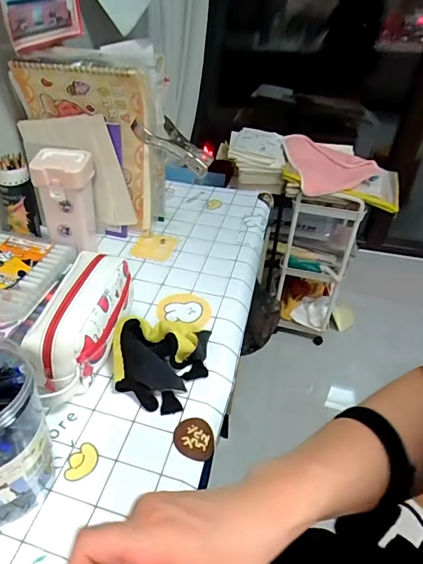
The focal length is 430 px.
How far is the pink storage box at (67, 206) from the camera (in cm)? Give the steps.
Endpoints: (74, 150), (79, 252)
Real size: about 16.0 cm
Size in the image = sqrt((79 - 74)^2 + (252 - 150)^2) = 102 px
Depth = focal length * real size / size in the image = 430 * 16.0 / 102 = 67.5 cm
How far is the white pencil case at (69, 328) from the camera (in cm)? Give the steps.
Endpoints: (126, 261), (39, 392)
Real size: about 19.5 cm
Size in the image = sqrt((126 - 39)^2 + (392 - 261)^2) = 157 px
Depth = focal length * real size / size in the image = 430 * 19.5 / 157 = 53.4 cm
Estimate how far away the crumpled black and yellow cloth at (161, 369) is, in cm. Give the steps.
Endpoints: (161, 322), (161, 414)
Real size: about 11.3 cm
Size in the image = 414 - 322 = 92 px
Depth = focal length * real size / size in the image = 430 * 11.3 / 92 = 52.8 cm
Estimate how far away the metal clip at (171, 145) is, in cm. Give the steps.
Endpoints: (131, 123), (208, 167)
Real size: about 14.1 cm
Size in the image = sqrt((208 - 131)^2 + (167 - 123)^2) = 89 px
Depth = focal length * real size / size in the image = 430 * 14.1 / 89 = 68.1 cm
